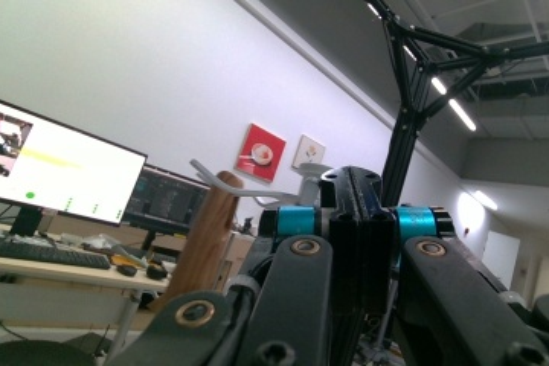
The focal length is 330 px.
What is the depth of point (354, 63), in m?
4.153
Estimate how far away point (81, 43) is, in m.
2.394
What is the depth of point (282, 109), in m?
3.572
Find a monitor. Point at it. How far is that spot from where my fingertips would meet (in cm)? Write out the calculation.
Where the fingertips would meet: at (345, 204), depth ≈ 11.4 cm
Monitor: at (66, 171), depth ≈ 139.5 cm
Ahead = object depth − fingertip depth = 139.5 − 11.4 = 128.1 cm
Right of the fingertips ≈ -107.8 cm
Down from the fingertips ≈ -5.5 cm
Straight-line distance = √(ahead² + right² + down²) = √(128.1² + (-107.8)² + (-5.5)²) = 167.5 cm
